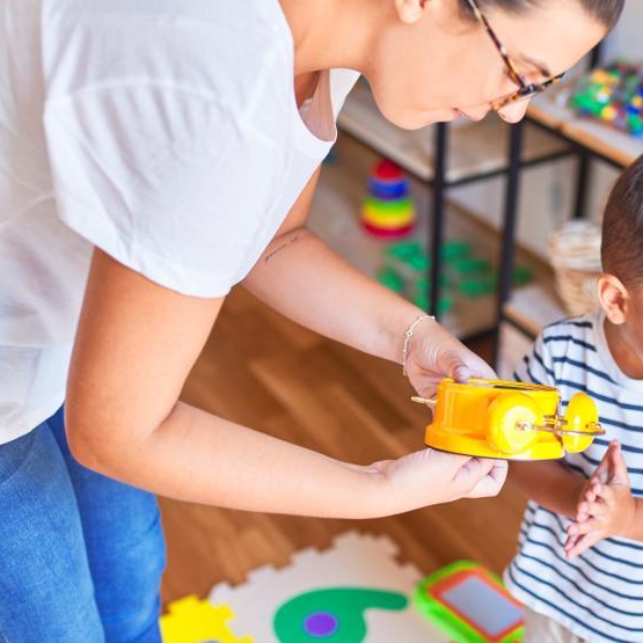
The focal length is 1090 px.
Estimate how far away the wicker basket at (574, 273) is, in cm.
200.6
